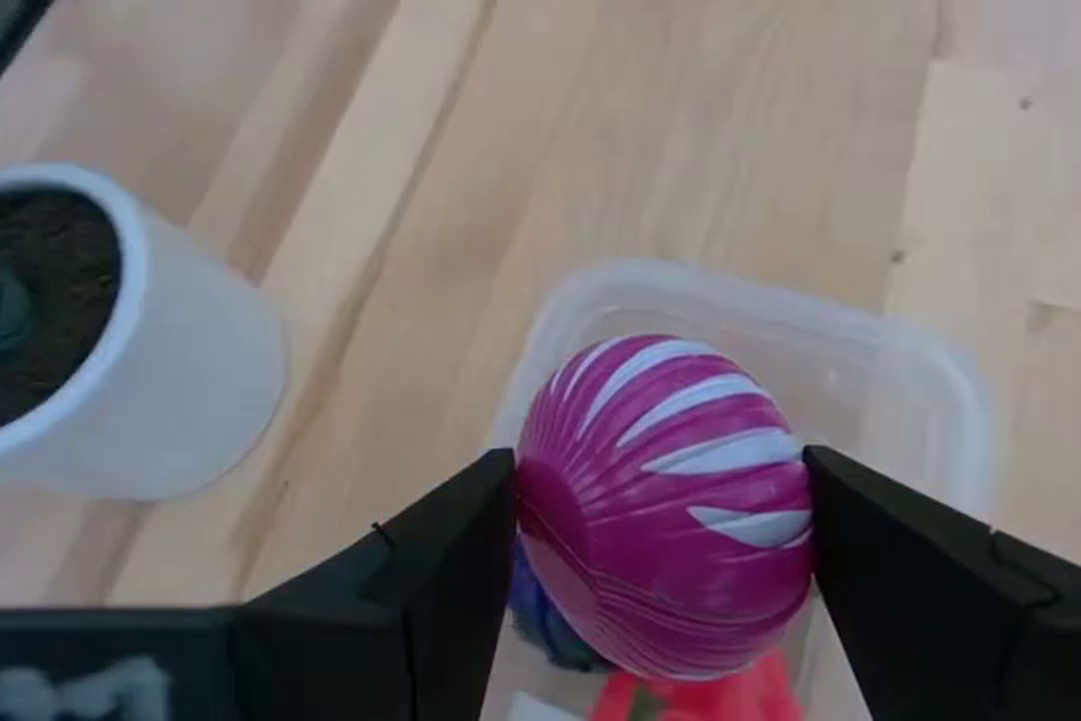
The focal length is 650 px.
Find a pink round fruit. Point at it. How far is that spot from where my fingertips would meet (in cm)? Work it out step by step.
Where the fingertips would meet: at (655, 475), depth ~ 10.9 cm
Pink round fruit: at (661, 471), depth ~ 8.8 cm
Ahead = object depth - fingertip depth = 8.8 - 10.9 = -2.1 cm
Right of the fingertips ~ -0.1 cm
Down from the fingertips ~ -0.4 cm
Total distance = sqrt(ahead**2 + right**2 + down**2) = sqrt((-2.1)**2 + (-0.1)**2 + (-0.4)**2) = 2.1 cm
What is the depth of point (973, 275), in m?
0.23
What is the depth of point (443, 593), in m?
0.07
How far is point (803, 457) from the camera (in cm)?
10.2
